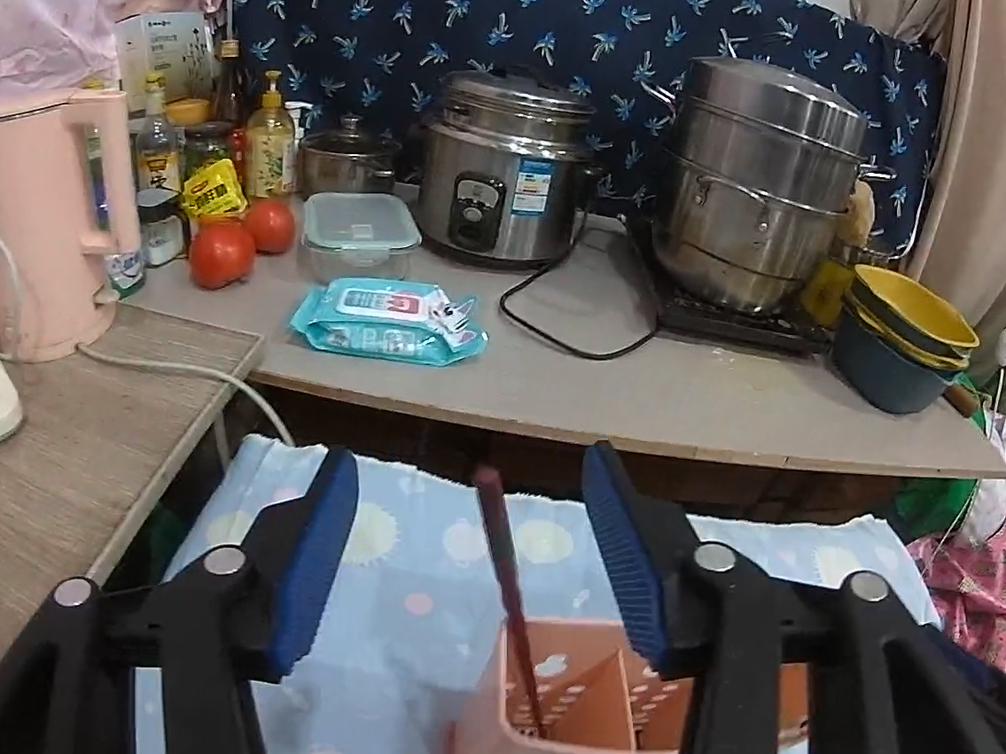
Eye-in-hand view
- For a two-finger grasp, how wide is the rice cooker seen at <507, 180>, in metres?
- 0.241m
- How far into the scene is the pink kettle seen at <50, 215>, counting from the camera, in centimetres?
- I'd say 37.2cm.
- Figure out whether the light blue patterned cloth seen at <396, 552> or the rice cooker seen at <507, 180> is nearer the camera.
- The closer one is the light blue patterned cloth.
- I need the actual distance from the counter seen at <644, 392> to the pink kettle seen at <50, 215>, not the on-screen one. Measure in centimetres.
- Looks like 62.1cm.
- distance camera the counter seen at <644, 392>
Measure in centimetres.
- 57.2cm from the camera.
